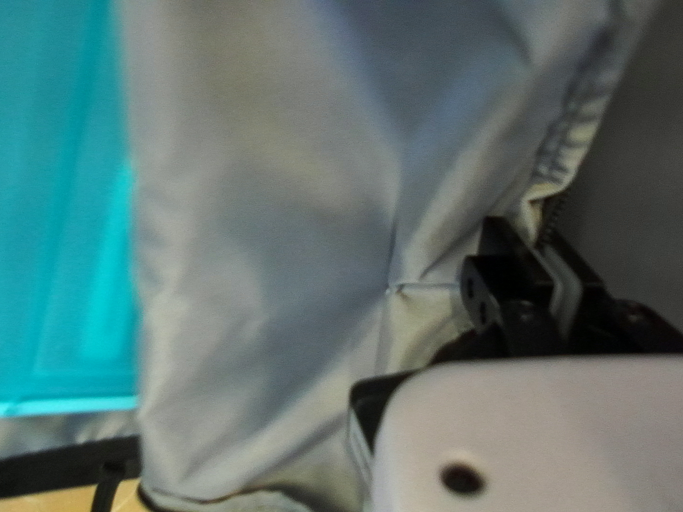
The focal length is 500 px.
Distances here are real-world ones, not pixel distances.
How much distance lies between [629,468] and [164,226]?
0.454ft

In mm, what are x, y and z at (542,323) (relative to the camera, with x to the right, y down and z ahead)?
(47, 16, 119)

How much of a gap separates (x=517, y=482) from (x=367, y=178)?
11.8cm

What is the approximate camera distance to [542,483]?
0.224ft

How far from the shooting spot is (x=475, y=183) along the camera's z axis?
16.2cm

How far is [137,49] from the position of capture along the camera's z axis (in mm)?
143

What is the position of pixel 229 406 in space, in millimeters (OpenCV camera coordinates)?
(-42, 56, 185)

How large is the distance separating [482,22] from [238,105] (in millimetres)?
79

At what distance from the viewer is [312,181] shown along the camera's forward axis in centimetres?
16.7

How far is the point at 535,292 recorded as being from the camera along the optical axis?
131 millimetres

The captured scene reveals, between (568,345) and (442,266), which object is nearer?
(568,345)

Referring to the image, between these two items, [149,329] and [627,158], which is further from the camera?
[627,158]

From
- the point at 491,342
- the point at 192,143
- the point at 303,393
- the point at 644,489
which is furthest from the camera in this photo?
the point at 303,393

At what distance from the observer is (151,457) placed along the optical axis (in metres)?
0.187

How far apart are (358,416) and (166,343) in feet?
0.303

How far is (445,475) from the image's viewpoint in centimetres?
7.2

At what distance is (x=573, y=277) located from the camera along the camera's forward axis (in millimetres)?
131

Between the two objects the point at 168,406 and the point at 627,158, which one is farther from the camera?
the point at 627,158

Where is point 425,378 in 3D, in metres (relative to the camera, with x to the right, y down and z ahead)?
(0.015, 0.022, 0.092)

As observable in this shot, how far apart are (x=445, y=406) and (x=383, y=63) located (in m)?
0.115

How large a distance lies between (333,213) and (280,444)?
0.093 m

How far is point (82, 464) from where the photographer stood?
0.247 meters

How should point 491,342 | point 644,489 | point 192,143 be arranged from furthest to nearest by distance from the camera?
point 192,143 → point 491,342 → point 644,489
